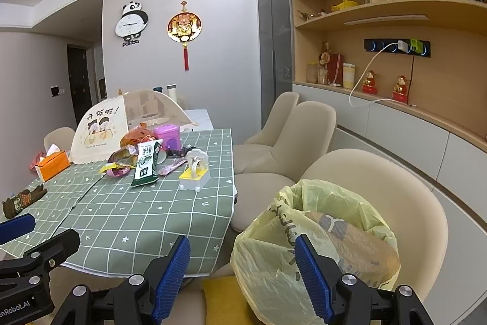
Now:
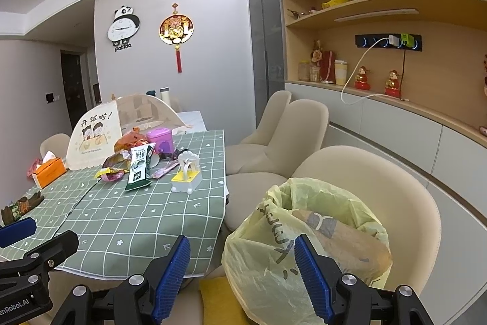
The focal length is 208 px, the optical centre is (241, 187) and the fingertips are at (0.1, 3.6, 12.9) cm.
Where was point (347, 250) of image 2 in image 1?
[358, 252]
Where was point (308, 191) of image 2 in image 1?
[318, 193]
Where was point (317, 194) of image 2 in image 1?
[327, 196]
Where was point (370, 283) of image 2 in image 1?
[379, 285]
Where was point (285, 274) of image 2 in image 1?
[297, 275]
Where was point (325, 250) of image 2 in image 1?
[337, 252]
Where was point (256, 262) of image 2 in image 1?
[267, 263]
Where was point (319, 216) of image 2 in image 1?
[331, 219]
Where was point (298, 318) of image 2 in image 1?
[308, 320]
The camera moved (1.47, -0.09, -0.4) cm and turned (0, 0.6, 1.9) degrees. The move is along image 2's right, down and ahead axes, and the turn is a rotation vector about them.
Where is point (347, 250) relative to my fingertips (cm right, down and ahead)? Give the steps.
Same point in image 1: (358, 252)
Lens distortion: too large to triangulate
Estimated depth ≈ 22.9 cm
Right of the camera ≈ 13.4 cm
Down from the camera ≈ 7.9 cm
From the fingertips = (right, down, depth) − fingertips = (13.4, 7.9, 22.9) − (0.1, 3.6, 12.9) = (13.3, 4.3, 10.0) cm
Would the fingertips close on that exact spot? no
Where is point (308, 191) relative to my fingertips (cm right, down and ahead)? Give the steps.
Same point in image 1: (318, 193)
Lens distortion: small
With the camera's turn undone = (318, 193) rotated by (0, -0.6, -1.9) degrees = (316, 190)
Parallax in x = 316 − 308 = 8 px, too small to triangulate
Estimated depth ≈ 34.1 cm
Right of the camera ≈ 11.3 cm
Down from the camera ≈ 0.7 cm
From the fingertips = (right, down, depth) − fingertips = (11.3, 0.7, 34.1) − (0.1, 3.6, 12.9) = (11.2, -2.9, 21.2) cm
Would the fingertips close on that exact spot? no
